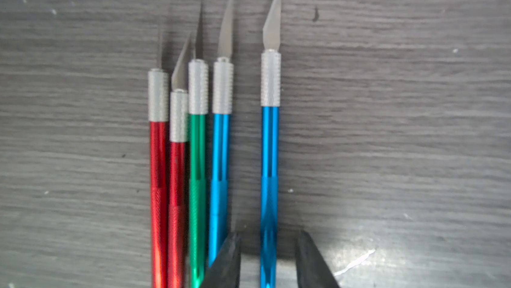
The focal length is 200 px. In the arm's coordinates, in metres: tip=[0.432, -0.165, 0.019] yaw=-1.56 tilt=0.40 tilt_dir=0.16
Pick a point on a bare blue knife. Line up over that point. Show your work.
Bare blue knife: at (269, 145)
Where the gripper would land: (265, 246)
Error right in the picture ~ 0.002 m
Error up in the picture ~ 0.046 m
Picture right, in the arm's axes = (cos(yaw), sin(yaw)) = (cos(-1.56), sin(-1.56)) = (0.011, -1.000)
Picture up, in the arm's axes = (-sin(yaw), cos(yaw)) = (1.000, 0.011)
Move = error right * picture right + error up * picture up = 0.002 * (0.011, -1.000) + 0.046 * (1.000, 0.011) = (0.046, -0.001) m
Goal = tip + move = (0.432, -0.165) + (0.046, -0.001) = (0.478, -0.166) m
Distance to move = sqrt(0.046**2 + (-0.001)**2) = 0.046 m
Lined up already (within 0.02 m)? 0.046 >= 0.02, so no
